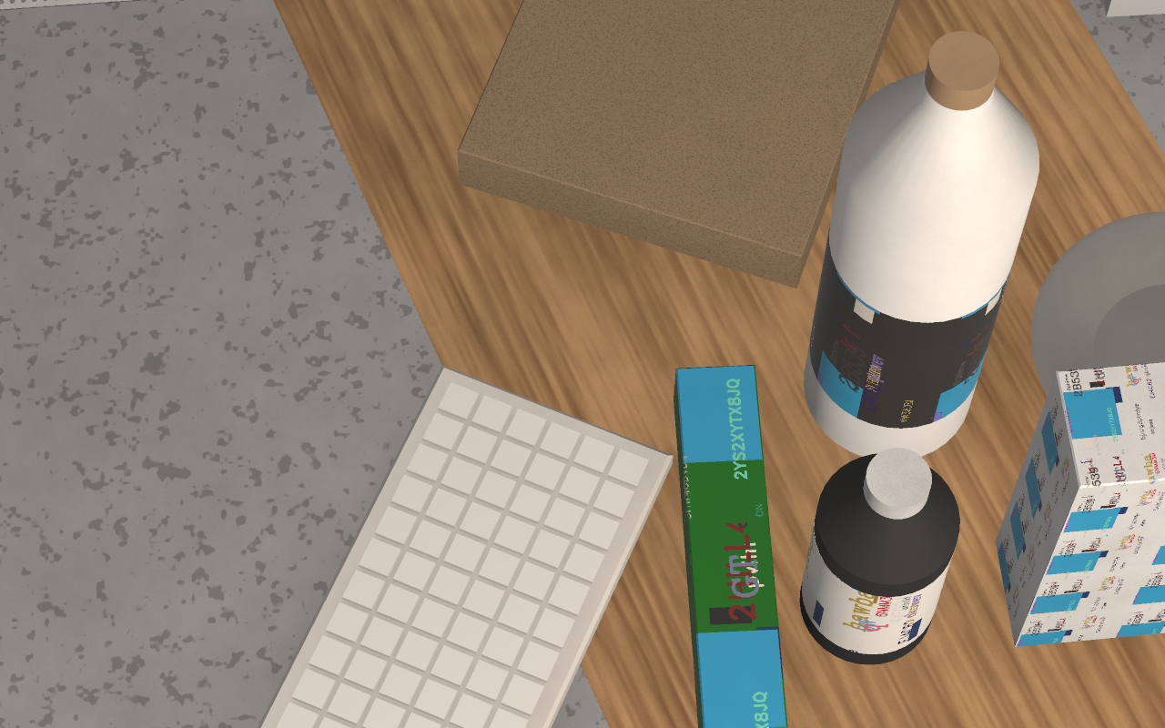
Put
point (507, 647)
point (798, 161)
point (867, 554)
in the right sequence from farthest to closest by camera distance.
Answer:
point (798, 161) → point (507, 647) → point (867, 554)

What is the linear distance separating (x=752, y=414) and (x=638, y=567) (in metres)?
0.097

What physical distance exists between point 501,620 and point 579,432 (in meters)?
0.110

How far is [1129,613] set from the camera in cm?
136.6

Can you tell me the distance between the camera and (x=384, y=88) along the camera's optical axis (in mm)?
1538

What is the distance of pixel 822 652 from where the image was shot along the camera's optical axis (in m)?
1.391

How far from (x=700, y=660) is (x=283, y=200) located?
0.355 metres

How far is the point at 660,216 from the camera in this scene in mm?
1465

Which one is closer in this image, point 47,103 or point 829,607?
point 829,607

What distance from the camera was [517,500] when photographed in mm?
1408

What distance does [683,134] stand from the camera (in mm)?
1484

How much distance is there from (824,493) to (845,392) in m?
0.093

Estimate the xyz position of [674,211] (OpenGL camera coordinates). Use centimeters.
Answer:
(4.9, 8.0, -146.2)

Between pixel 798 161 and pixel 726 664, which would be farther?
pixel 798 161

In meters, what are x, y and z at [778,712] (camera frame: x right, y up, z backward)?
(0.094, -0.168, -1.337)

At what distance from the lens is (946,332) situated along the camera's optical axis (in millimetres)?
1312

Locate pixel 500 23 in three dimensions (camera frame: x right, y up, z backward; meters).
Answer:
(-0.046, 0.191, -1.558)

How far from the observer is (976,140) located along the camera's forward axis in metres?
1.202

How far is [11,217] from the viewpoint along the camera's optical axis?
150.0cm

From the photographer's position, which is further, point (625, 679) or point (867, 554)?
point (625, 679)

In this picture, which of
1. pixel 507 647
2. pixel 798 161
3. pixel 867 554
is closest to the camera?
pixel 867 554

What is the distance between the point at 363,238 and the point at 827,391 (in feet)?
0.885

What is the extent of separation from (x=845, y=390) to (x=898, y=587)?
5.10 inches
